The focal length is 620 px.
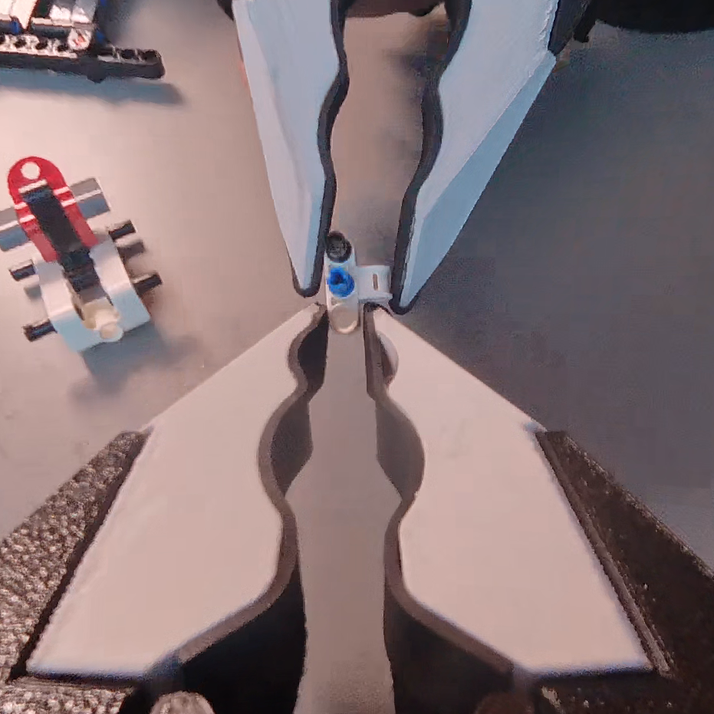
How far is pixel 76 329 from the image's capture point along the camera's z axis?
0.576ft

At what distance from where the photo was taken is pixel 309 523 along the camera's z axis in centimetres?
16.5

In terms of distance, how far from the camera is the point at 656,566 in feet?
0.244

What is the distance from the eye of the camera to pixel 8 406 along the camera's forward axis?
0.180 metres

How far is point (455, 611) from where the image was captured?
0.069 meters

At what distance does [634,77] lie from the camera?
241 mm

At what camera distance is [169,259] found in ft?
0.666
